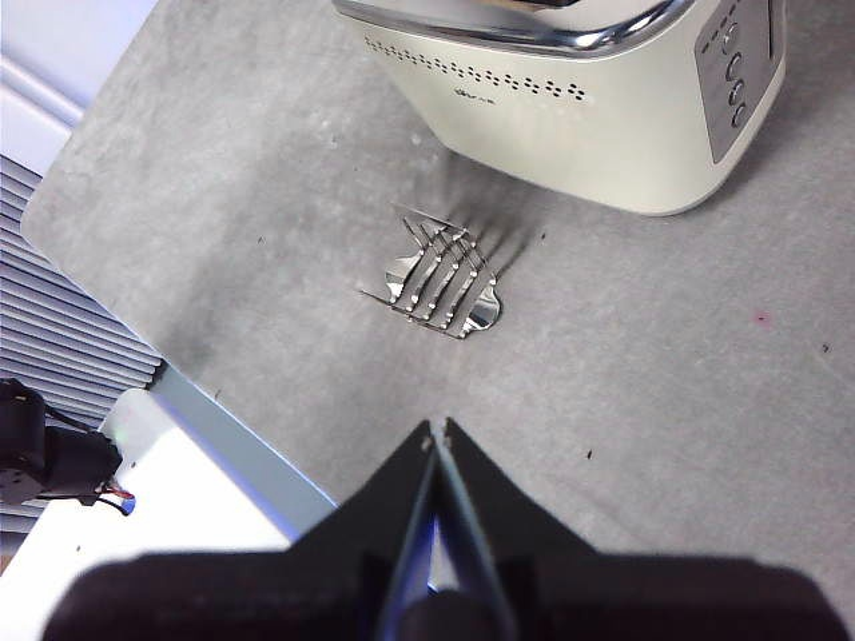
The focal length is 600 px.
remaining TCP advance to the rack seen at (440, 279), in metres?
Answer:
approx. 0.36 m
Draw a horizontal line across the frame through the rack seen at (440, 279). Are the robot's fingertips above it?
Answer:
no
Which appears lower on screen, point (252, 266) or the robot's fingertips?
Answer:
the robot's fingertips
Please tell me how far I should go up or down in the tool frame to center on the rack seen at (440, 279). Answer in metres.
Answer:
0.07 m down
